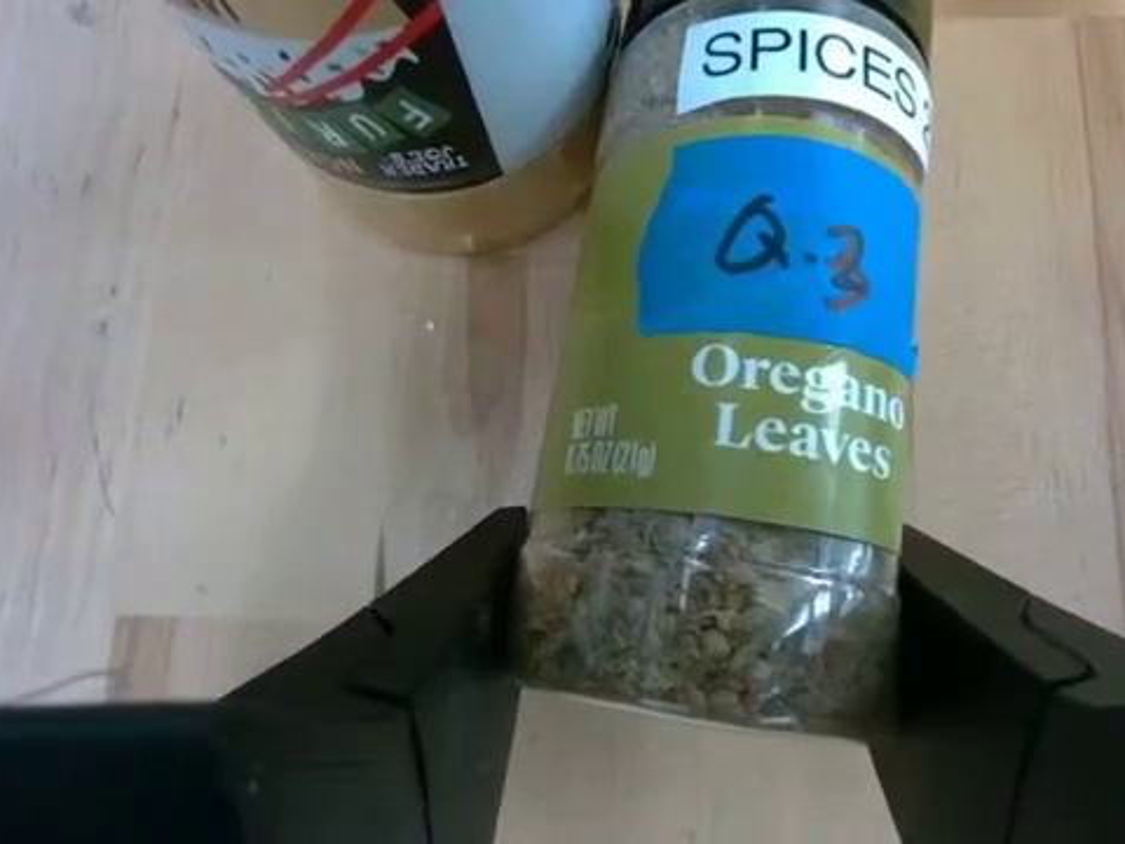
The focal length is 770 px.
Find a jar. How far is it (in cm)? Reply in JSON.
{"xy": [706, 573], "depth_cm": 7.4}
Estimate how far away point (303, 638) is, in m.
0.12
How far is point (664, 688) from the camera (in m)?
0.07
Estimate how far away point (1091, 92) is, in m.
0.14
